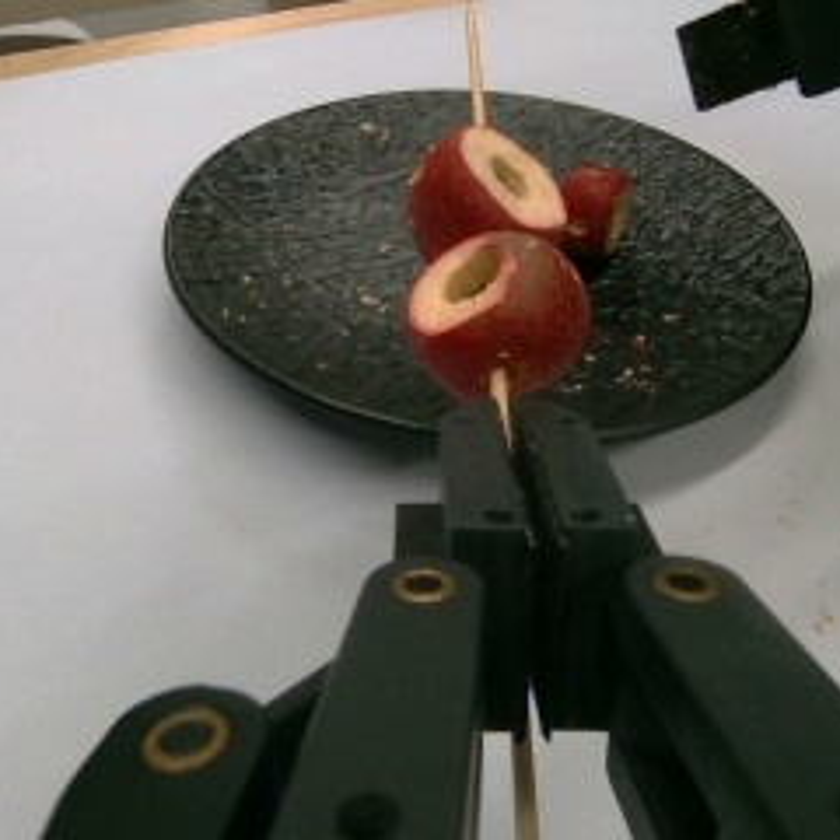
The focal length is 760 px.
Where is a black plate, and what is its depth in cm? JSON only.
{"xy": [288, 253], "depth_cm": 24.9}
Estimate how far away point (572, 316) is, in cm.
14.6
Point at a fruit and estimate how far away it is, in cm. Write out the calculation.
Pixel: (495, 306)
Opposite edges: (407, 315), (589, 315)
Apparent size = 589 - 407 = 182 px
Actual size ≈ 3.6 cm
Depth = focal length * actual size / apparent size = 760 * 3.6 / 182 = 15.0 cm
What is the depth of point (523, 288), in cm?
13.8
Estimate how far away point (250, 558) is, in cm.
18.0
